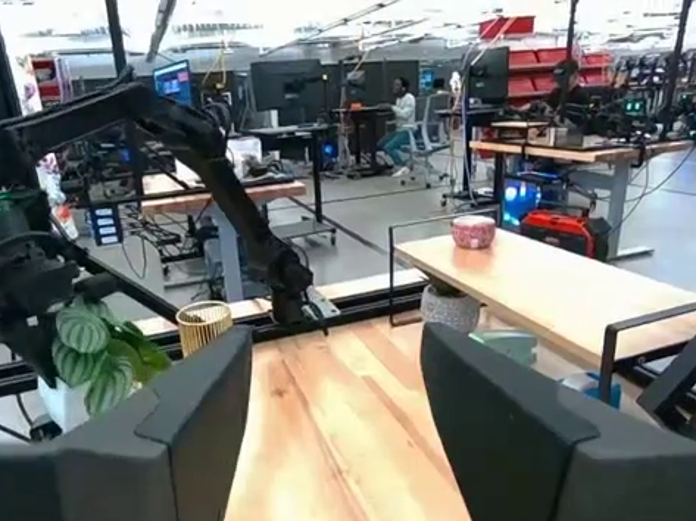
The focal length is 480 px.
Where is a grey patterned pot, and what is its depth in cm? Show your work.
Location: (448, 309)
Opposite edges: (422, 302), (479, 317)
Size in pixels = sqrt((479 - 422)^2 + (317 - 302)^2) = 59 px
Physical size ≈ 9.2 cm
Distance from the camera = focal length * physical size / size in pixels = 480 * 9.2 / 59 = 74.8 cm
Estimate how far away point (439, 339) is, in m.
0.10
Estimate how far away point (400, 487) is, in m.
0.49
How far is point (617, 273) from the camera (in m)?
0.60
